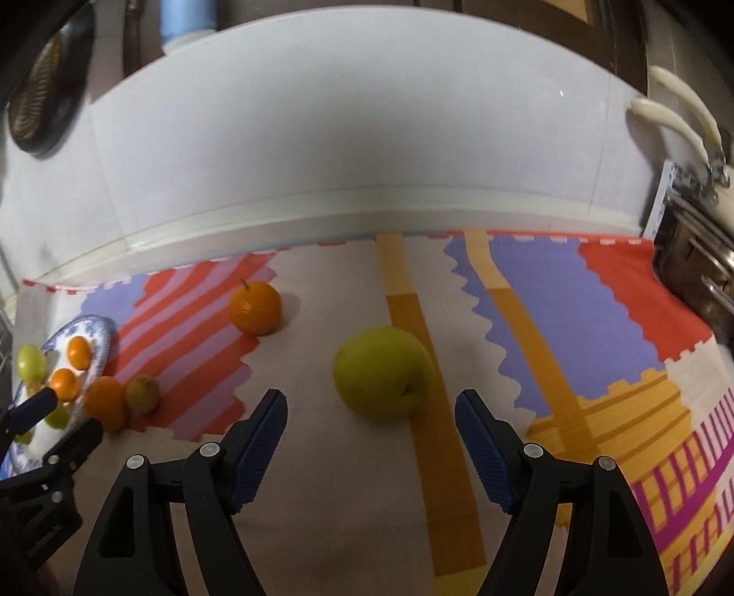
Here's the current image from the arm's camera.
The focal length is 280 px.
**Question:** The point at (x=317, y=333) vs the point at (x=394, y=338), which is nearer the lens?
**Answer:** It's the point at (x=394, y=338).

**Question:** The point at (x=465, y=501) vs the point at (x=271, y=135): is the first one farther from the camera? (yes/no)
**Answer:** No

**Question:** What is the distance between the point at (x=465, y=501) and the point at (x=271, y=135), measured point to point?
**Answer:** They're about 30.1 cm apart.

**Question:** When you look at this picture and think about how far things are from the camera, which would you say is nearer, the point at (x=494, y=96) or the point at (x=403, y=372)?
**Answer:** Closer: the point at (x=403, y=372)

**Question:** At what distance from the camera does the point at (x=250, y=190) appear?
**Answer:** I'd estimate 23.9 cm.

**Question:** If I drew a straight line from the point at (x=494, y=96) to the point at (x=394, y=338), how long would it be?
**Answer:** 24.3 cm or so.

